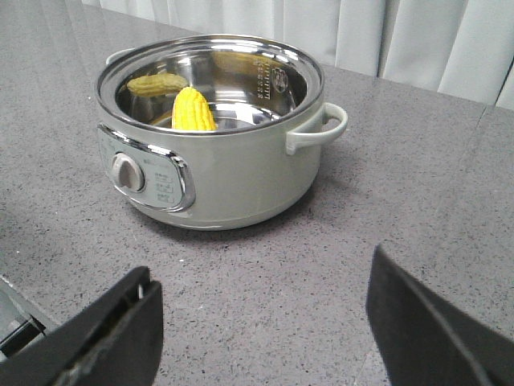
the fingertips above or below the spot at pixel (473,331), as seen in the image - above
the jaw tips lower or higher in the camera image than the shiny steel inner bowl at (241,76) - lower
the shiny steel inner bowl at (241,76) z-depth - 520 mm
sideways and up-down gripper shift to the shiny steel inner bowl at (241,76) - left 24 mm, then up 20 mm
